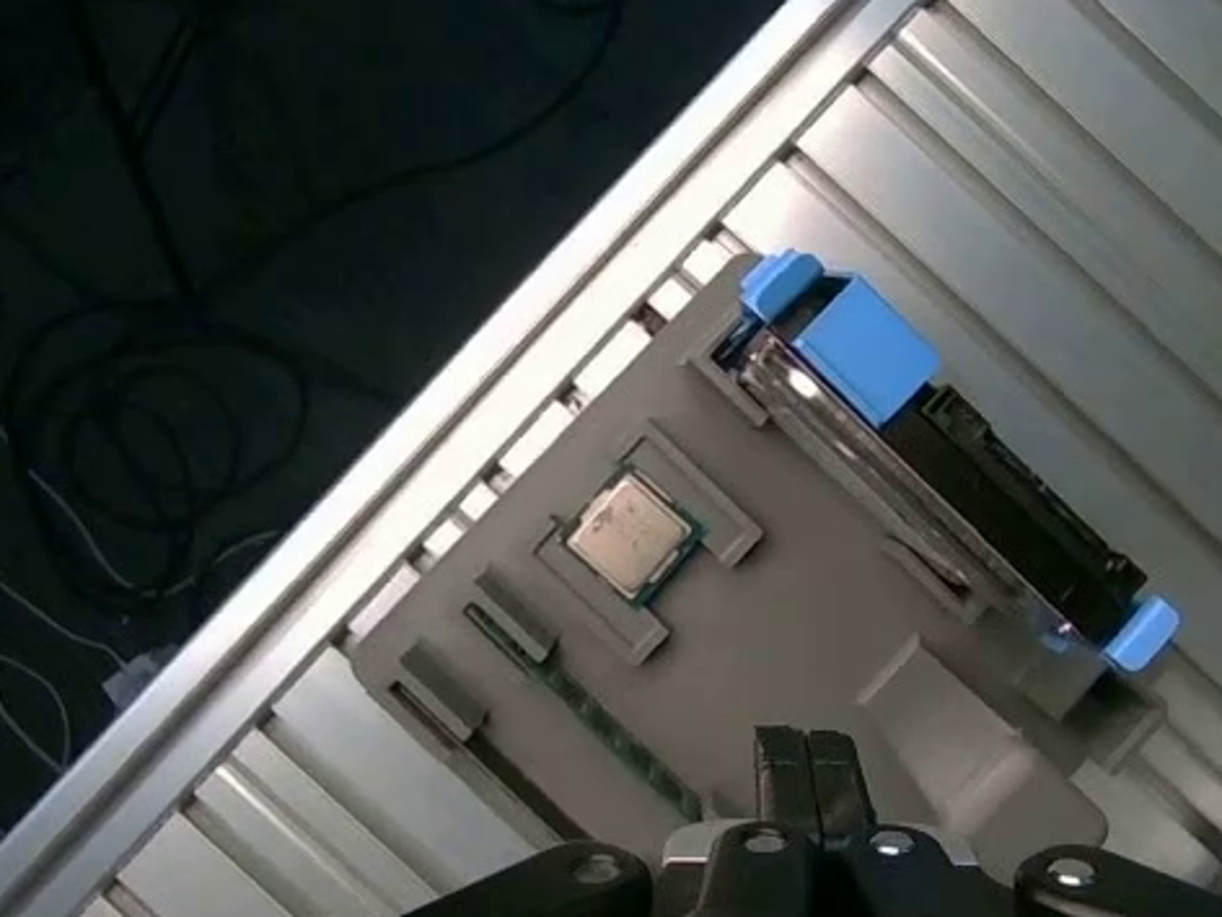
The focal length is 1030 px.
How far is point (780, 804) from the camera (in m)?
0.13
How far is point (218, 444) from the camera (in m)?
1.17
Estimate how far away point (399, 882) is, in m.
0.36
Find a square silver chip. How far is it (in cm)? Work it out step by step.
Location: (633, 537)
Edges: (591, 500), (669, 569)
Apparent size = sqrt((669 - 591)^2 + (569 - 500)^2) = 104 px
Physical size ≈ 3.6 cm
Depth = focal length * physical size / apparent size = 1030 * 3.6 / 104 = 35.7 cm
